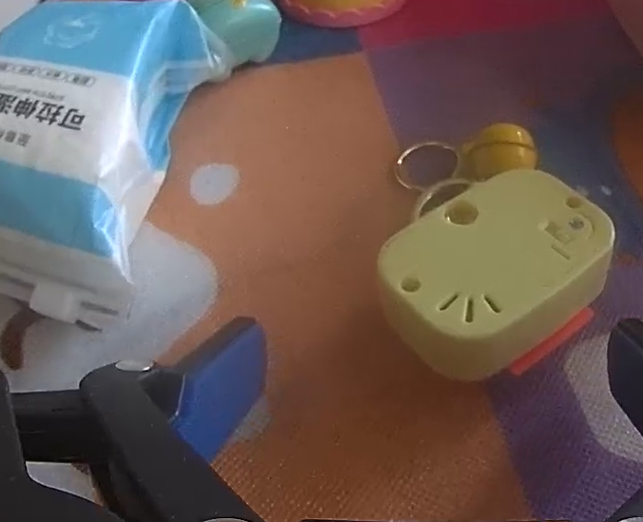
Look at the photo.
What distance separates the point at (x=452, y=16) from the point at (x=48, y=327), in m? roughly 0.195 m
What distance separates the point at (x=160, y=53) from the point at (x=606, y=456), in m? roughly 0.172 m
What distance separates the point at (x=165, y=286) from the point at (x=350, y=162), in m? roughly 0.071 m
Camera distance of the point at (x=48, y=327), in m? Approximately 0.189 m.
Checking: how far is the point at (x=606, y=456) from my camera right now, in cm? It's 15.3 cm away.
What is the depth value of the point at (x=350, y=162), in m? Maybe 0.224 m.
